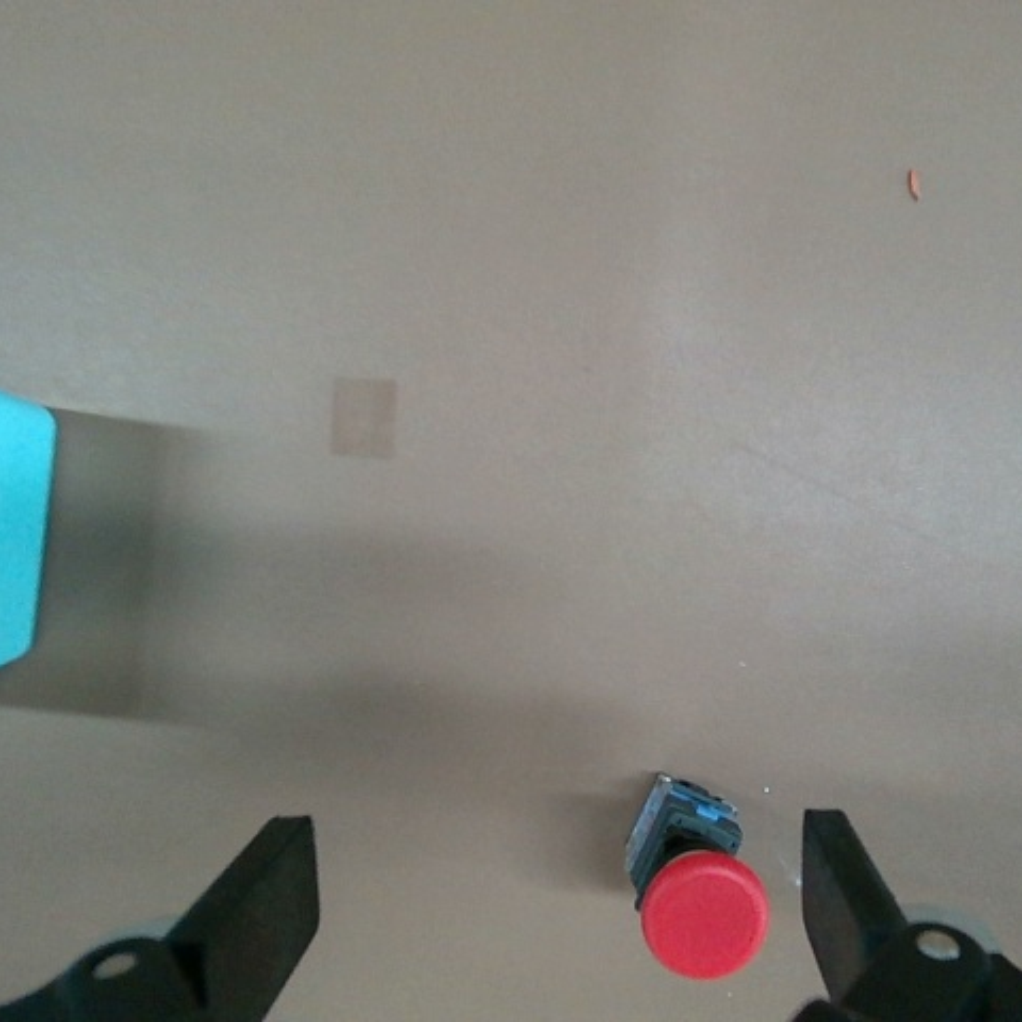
How wide does the hand have to open to take the red cap (centimetres)? Roughly is fine. Digits only. -> 4
